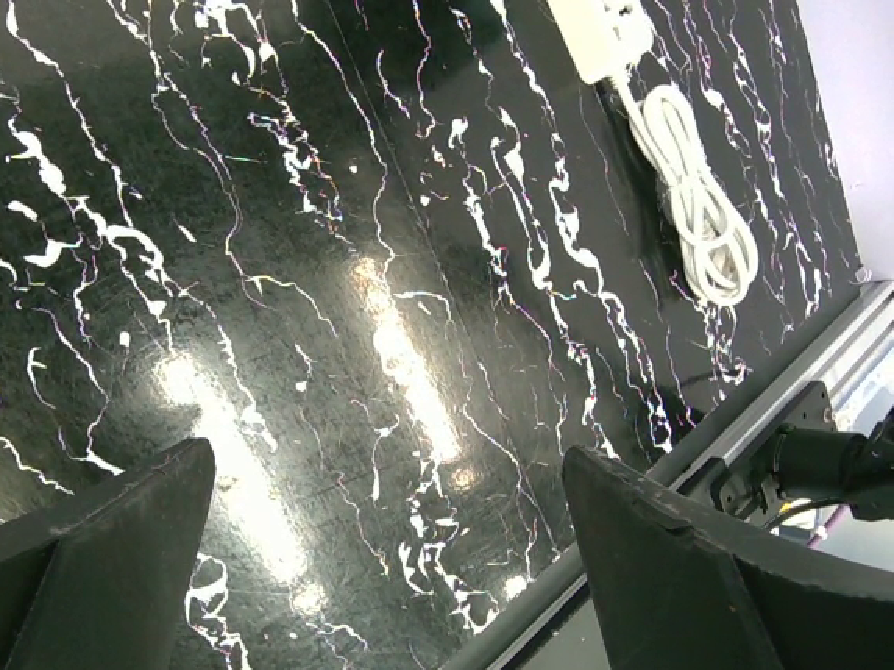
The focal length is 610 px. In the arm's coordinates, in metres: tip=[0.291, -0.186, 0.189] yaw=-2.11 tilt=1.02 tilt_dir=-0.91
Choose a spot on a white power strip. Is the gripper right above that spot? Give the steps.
White power strip: at (607, 35)
Where the gripper would land: (209, 433)
Offset right in the picture ≈ 0.247 m
Offset up in the picture ≈ 0.268 m
Picture right, in the arm's axes = (cos(yaw), sin(yaw)) = (cos(-2.11), sin(-2.11)) = (-0.513, -0.858)
Picture up, in the arm's axes = (-sin(yaw), cos(yaw)) = (0.858, -0.513)
Move = offset right × picture right + offset up × picture up = 0.247 × (-0.513, -0.858) + 0.268 × (0.858, -0.513) = (0.103, -0.349) m
New position = tip + move = (0.291, -0.186) + (0.103, -0.349) = (0.394, -0.535) m
Length of the move = √(0.103² + (-0.349)²) = 0.364 m
Lined up (within 0.02 m)? 0.364 ≥ 0.02, so no
